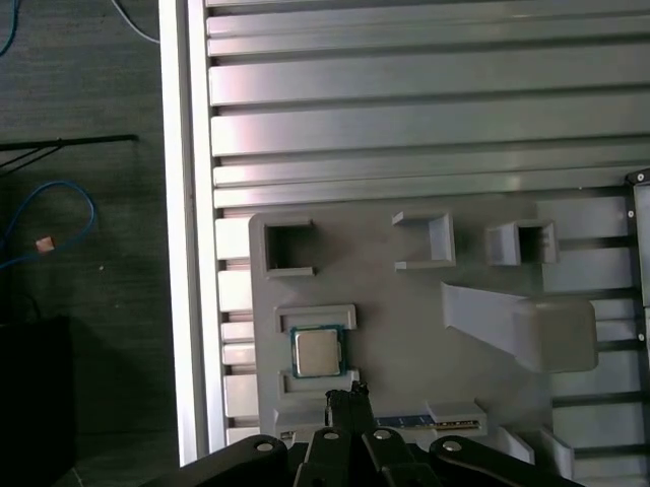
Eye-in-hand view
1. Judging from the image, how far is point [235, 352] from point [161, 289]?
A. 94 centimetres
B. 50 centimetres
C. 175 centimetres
A
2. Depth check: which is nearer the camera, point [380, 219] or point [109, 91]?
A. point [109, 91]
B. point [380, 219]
B
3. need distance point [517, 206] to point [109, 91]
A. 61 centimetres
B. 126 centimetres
B
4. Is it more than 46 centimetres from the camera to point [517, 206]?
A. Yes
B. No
B
